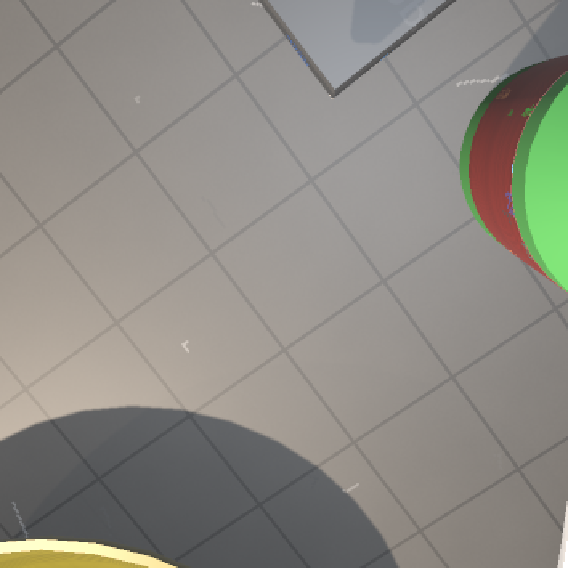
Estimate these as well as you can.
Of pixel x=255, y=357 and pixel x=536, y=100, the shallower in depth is pixel x=536, y=100.
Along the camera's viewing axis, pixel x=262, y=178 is 9.1 inches out.
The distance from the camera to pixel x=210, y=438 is 9.7 inches.
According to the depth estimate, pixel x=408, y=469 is 9.7 inches from the camera.
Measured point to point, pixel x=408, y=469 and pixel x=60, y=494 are 4.1 inches apart.
